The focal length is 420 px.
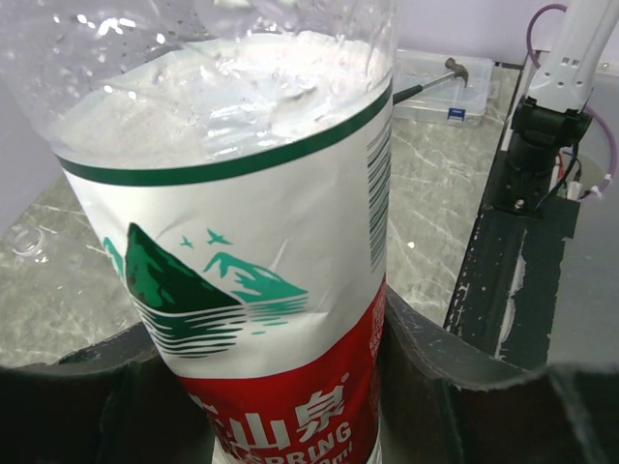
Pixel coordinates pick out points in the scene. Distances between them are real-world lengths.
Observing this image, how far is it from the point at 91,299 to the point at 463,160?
59.9cm

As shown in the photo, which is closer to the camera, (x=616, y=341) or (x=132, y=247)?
(x=132, y=247)

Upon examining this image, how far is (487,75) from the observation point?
2.261ft

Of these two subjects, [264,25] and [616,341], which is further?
[616,341]

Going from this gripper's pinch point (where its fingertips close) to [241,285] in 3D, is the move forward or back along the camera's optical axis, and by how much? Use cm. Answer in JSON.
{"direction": "back", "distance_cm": 7.7}

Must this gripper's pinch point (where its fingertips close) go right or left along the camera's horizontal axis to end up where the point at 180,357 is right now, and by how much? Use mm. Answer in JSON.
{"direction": "left", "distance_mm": 22}

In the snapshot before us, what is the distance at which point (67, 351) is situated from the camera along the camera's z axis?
56.7cm

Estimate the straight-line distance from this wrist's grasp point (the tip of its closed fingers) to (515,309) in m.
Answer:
0.449

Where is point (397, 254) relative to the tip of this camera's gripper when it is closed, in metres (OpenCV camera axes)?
(0.124, 0.013, 0.430)

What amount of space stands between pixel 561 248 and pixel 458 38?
0.492m

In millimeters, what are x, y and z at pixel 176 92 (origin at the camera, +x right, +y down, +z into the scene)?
(-21, -22, 66)

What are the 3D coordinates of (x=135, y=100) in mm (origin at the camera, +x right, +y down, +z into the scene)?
(-27, -21, 66)

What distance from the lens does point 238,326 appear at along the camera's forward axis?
7.5cm

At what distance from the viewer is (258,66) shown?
6.7cm

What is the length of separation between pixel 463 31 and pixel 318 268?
2.894ft

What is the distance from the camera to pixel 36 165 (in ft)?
2.385

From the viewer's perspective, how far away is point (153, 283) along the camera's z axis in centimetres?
7.1

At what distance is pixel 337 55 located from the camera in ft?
0.225

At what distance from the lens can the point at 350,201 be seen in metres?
0.073

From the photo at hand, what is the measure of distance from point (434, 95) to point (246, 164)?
2.307 ft

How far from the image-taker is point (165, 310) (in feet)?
0.241

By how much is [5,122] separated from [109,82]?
76.3 centimetres

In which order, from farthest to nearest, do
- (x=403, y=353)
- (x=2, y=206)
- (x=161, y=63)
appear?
(x=2, y=206) > (x=403, y=353) > (x=161, y=63)

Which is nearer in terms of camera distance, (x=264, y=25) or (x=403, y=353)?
(x=264, y=25)

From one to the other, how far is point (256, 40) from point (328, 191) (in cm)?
2.7

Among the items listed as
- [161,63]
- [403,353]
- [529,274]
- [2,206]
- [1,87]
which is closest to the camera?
[161,63]

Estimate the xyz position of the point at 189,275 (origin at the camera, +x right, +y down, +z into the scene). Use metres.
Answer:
(-0.020, 0.007, 0.070)
